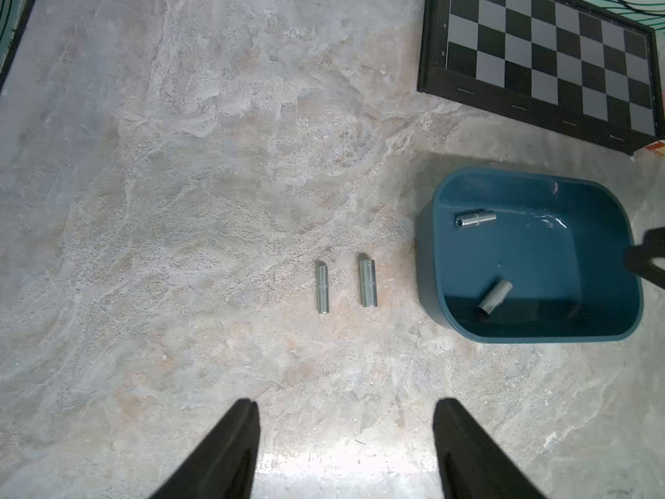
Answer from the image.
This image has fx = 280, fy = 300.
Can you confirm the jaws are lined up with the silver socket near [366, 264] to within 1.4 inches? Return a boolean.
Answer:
False
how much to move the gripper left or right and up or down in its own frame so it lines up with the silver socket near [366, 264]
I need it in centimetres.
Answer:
Right: 2.1 centimetres; down: 5.8 centimetres.
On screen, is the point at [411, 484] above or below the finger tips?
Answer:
Below.
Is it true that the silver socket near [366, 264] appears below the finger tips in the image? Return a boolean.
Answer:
False.
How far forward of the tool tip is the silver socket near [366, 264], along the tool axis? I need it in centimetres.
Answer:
Approx. 20.2 centimetres.
